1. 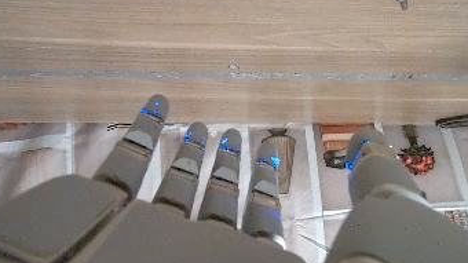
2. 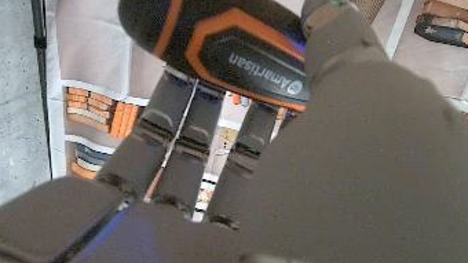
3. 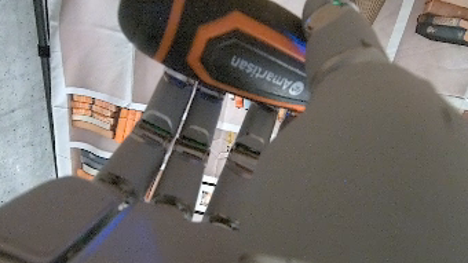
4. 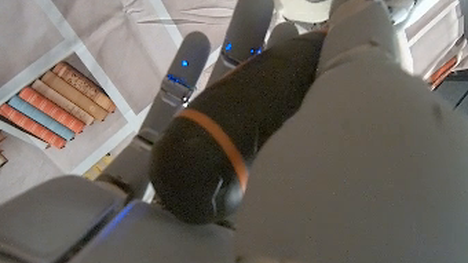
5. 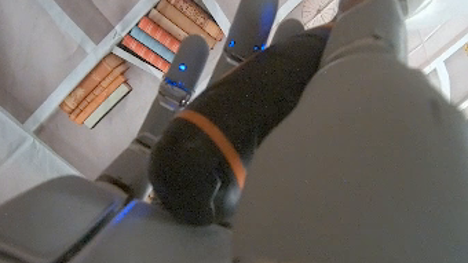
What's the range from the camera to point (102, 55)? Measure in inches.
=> About 20.0 inches.
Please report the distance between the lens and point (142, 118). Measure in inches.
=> About 22.2 inches.
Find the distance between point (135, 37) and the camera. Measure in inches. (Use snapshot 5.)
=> About 20.2 inches.
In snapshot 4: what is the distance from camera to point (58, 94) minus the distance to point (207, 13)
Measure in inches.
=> About -3.8 inches.
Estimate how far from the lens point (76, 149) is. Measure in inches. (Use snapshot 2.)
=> About 31.7 inches.
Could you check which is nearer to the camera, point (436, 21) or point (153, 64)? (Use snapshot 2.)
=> Point (436, 21).
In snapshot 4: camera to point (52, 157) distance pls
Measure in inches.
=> About 20.3 inches.
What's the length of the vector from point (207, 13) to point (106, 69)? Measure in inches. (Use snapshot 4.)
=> About 8.4 inches.
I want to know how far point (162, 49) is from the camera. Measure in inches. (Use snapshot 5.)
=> About 20.9 inches.
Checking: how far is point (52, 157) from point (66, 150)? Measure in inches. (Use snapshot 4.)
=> About 0.9 inches.
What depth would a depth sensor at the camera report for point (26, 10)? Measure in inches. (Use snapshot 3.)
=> About 28.3 inches.
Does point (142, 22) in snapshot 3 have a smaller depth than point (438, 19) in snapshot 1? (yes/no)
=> Yes.
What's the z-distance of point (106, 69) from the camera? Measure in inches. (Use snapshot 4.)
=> About 21.0 inches.
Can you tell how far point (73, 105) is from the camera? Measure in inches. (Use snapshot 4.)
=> About 20.4 inches.
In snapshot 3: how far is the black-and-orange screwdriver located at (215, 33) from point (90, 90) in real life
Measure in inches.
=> About 27.9 inches.
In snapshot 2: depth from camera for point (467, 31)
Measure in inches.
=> About 22.5 inches.
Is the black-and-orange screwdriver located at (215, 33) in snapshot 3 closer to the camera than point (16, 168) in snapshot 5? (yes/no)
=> Yes.
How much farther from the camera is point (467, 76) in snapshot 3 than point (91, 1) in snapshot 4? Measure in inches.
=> 3.5 inches.
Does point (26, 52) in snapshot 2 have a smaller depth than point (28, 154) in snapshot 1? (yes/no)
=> No.
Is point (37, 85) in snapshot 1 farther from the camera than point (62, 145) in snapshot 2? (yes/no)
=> No.
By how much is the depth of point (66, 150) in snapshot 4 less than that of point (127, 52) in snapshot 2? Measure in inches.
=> 6.3 inches.
